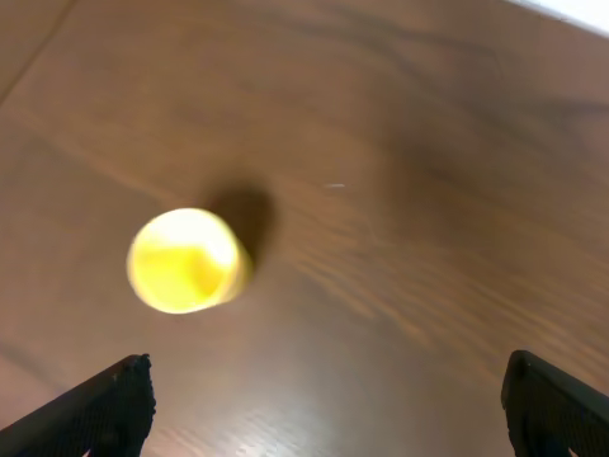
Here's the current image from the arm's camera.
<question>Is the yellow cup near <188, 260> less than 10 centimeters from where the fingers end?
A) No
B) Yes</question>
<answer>A</answer>
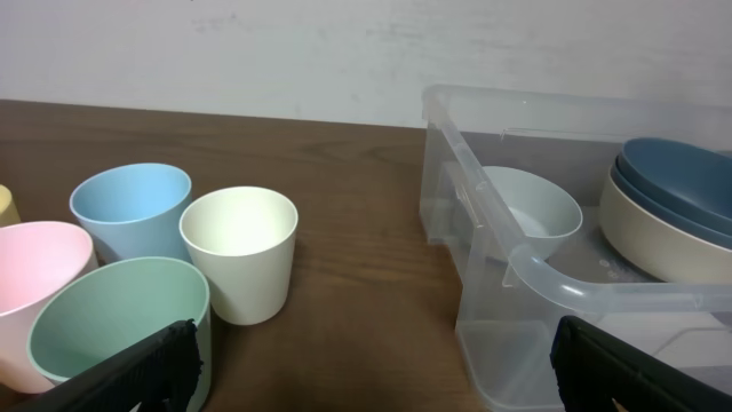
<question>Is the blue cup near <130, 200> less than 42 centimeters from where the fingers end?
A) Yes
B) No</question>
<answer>A</answer>
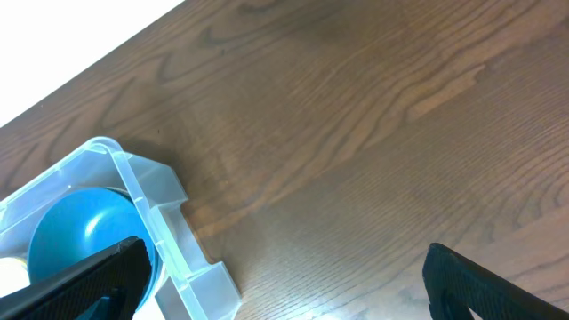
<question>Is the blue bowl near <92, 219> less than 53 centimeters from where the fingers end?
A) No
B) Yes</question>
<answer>B</answer>
